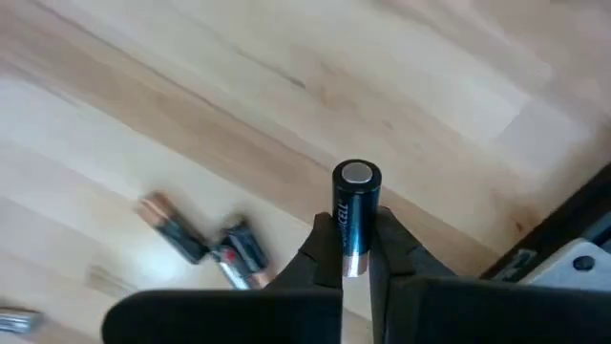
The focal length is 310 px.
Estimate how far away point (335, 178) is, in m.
0.09
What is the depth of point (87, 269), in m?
0.21
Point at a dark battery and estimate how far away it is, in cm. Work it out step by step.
Location: (357, 175)
Endpoints: (357, 160), (357, 275)
Apparent size = 275 - 160 = 115 px
Actual size ≈ 3.2 cm
Distance = focal length * actual size / apparent size = 310 * 3.2 / 115 = 8.6 cm
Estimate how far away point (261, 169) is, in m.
0.17
